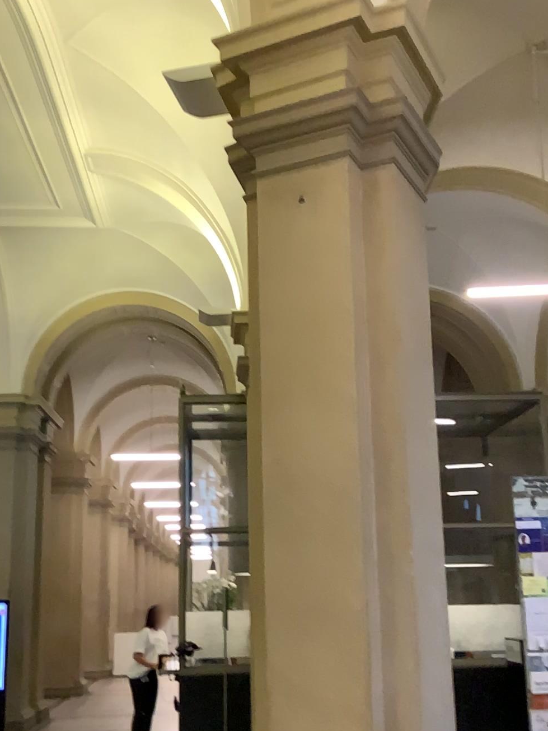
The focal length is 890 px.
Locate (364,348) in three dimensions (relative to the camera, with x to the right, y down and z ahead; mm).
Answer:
(461, -85, 4567)

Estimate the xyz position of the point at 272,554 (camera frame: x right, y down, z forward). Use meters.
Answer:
(-0.01, 0.95, 4.47)

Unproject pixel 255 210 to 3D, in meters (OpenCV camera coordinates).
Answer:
(-0.10, -0.84, 4.93)

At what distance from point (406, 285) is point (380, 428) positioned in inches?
35.1

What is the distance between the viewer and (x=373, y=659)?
4.09 metres

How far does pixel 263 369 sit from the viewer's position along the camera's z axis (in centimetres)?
474

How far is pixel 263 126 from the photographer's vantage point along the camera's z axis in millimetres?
4911

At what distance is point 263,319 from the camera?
4.78m

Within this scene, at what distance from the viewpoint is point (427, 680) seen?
437 centimetres

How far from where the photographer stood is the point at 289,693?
4218 millimetres

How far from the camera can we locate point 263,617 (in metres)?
4.46

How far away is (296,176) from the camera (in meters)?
4.82

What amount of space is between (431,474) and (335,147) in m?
1.81

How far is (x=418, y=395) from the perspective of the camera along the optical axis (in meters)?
4.79
